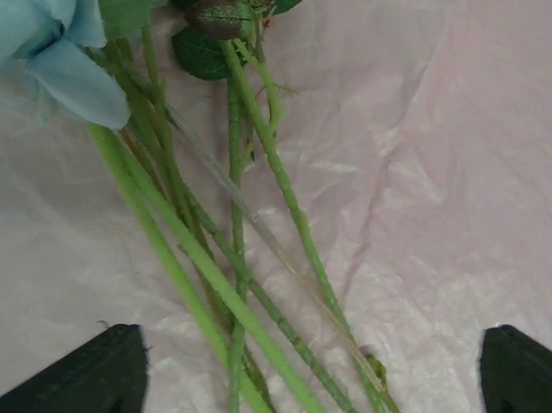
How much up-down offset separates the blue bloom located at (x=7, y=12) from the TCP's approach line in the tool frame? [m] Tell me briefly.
Estimate: 0.06 m up.

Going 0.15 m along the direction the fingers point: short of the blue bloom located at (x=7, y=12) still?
no

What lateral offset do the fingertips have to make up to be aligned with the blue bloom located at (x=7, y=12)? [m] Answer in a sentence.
It's 0.10 m left.

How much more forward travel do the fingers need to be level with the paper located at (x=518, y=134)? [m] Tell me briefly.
0.20 m from the fingertips.

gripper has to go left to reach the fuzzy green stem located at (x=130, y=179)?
yes

